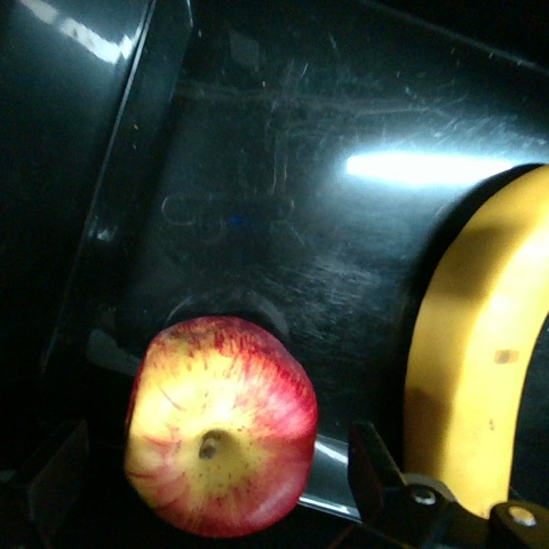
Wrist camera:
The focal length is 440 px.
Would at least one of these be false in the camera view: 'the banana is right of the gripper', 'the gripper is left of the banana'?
No.
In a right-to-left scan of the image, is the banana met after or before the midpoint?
Before.
